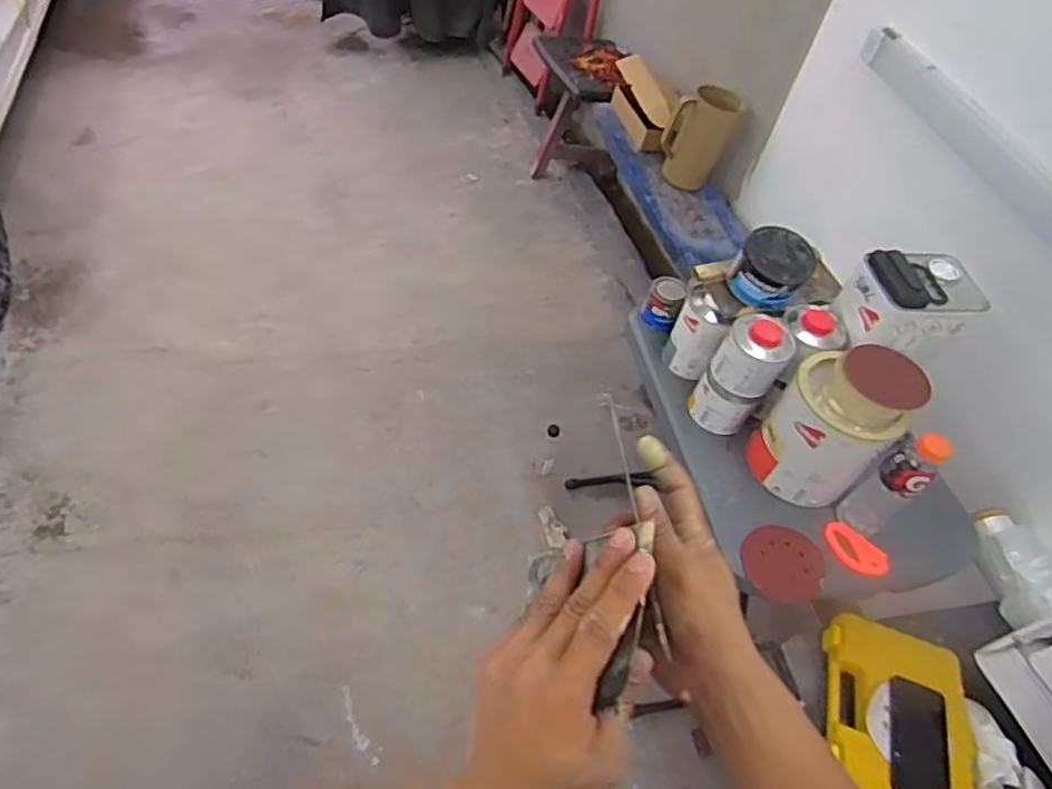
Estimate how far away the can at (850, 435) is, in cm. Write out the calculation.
Edge pixels: (763, 487), (899, 352)
Actual size ≈ 29.4 cm
Apparent size = √((899 − 763)² + (487 − 352)²) = 192 px
Focal length ≈ 680 px
Distance = focal length × actual size / apparent size = 680 × 29.4 / 192 = 104.1 cm
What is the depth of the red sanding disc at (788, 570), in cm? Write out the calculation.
Edge pixels: (741, 564), (825, 565)
Actual size ≈ 12.5 cm
Apparent size = √((825 − 741)² + (565 − 564)²) = 84 px
Distance = focal length × actual size / apparent size = 680 × 12.5 / 84 = 101.2 cm
